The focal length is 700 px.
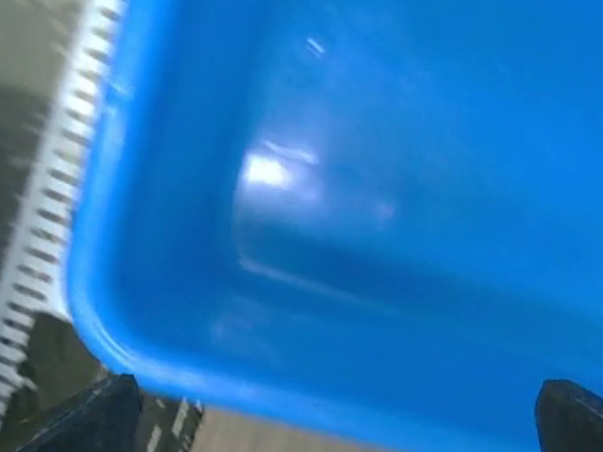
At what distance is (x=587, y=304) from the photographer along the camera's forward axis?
1.226ft

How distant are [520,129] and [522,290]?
0.284ft

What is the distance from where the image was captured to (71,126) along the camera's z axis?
38.1 cm

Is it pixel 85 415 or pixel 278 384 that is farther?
pixel 278 384

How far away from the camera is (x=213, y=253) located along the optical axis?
0.374 metres

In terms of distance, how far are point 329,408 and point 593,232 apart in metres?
0.201

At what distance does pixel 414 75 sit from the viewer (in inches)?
14.59

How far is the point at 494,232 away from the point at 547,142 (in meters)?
0.055

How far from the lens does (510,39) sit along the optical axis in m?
0.367

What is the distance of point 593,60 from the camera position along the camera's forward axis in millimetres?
365

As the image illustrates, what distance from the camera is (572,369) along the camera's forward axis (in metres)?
0.376

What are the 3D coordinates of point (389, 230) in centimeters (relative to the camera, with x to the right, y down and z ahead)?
(4.8, 0.3, 37.7)

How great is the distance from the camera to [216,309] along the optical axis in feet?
1.122

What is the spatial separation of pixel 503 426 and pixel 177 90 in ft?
0.620

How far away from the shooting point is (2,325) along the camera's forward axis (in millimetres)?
390

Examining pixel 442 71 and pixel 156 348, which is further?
pixel 442 71

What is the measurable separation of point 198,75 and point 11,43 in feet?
0.419

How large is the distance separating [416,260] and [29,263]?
211 mm

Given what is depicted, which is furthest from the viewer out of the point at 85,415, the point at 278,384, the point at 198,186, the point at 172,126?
the point at 198,186

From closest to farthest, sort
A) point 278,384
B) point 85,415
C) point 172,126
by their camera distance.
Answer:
point 85,415 → point 278,384 → point 172,126

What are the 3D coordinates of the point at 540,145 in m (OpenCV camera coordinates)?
(0.127, -0.043, 0.370)

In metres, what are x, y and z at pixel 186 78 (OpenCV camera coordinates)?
(-0.046, -0.060, 0.297)

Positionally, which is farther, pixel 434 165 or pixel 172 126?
pixel 434 165
